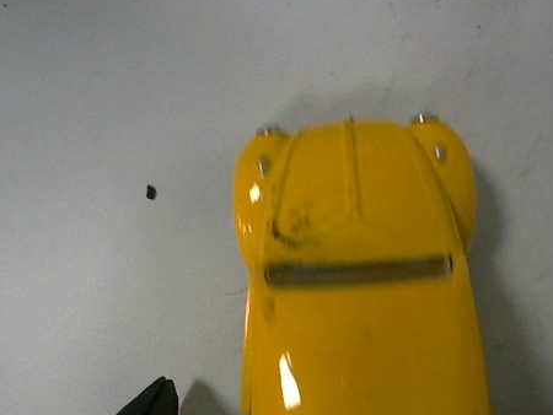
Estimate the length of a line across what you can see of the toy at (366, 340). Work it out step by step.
Physical span ≈ 4.2 cm
Opposite edges: (244, 345), (481, 337)
Span in the image = √((481 - 244)² + (345 - 337)²) = 237 px
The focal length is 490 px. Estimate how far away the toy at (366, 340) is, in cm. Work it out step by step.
Depth = focal length × physical span / span in the image = 490 × 4.2 / 237 = 8.7 cm
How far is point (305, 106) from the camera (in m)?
0.114
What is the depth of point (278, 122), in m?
0.114
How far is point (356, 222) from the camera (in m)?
0.087
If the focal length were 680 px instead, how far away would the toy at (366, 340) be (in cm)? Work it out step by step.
Depth = focal length × physical span / span in the image = 680 × 4.2 / 237 = 12.1 cm
